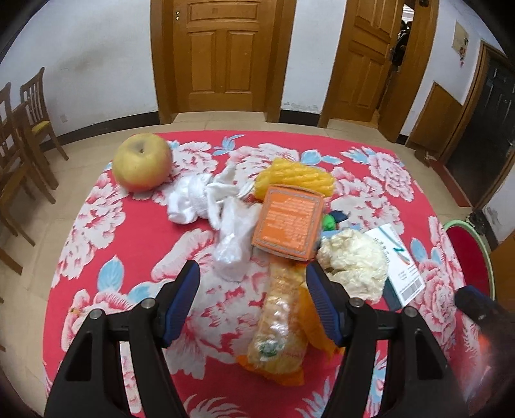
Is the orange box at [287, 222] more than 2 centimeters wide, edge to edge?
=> yes
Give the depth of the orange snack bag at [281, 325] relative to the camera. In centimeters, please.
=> 11.8 centimeters
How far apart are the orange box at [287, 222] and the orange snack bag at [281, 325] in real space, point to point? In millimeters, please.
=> 72 millimeters
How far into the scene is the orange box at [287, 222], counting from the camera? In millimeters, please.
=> 138 millimeters
